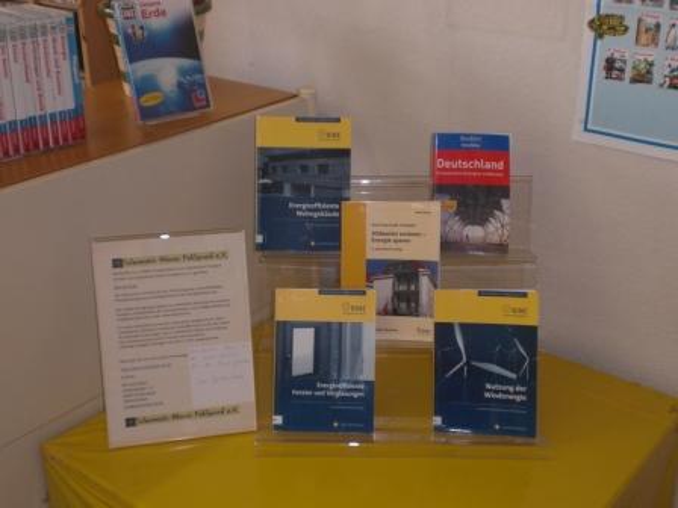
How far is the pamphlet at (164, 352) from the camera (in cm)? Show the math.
Opposite edges: (170, 233), (170, 441)
Real size ≈ 29.5 cm
Size in pixels = 441 - 233 = 208 px
Focal length ≈ 940 px
Depth = focal length × real size / size in pixels = 940 × 29.5 / 208 = 133.3 cm
